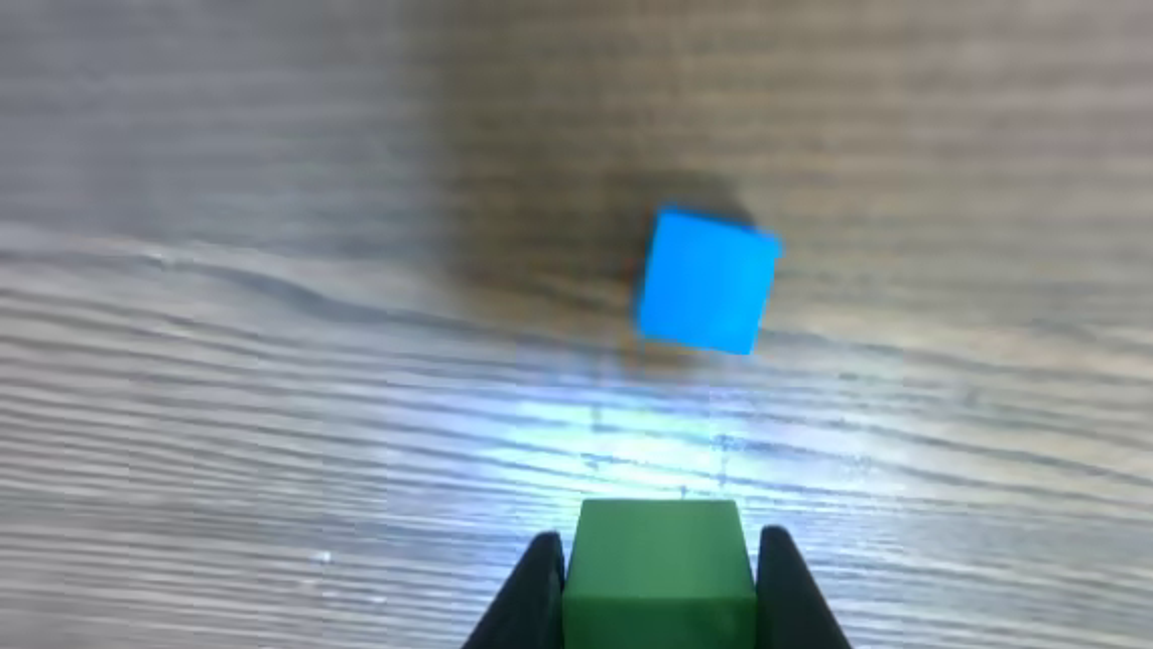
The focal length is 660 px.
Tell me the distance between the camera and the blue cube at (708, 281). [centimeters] Roughly 14.0cm from the viewpoint.
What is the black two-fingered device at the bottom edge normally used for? Gripping and picking up objects
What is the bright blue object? It is a small, plain blue cube-shaped block.
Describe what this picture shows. A black gripper holds a green block above a wood-grain surface with a bright patch of light, and a blue block rests on the surface ahead of it.
